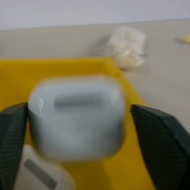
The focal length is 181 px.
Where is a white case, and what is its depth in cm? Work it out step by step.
Location: (77, 117)
Opposite edges: (30, 122), (125, 114)
Span in the image = √((125 - 30)² + (122 - 114)²) = 95 px
Actual span ≈ 4.8 cm
Depth = focal length × actual span / span in the image = 181 × 4.8 / 95 = 9.1 cm
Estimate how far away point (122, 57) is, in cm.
35.1
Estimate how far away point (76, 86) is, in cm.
8.9
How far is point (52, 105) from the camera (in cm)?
8.9
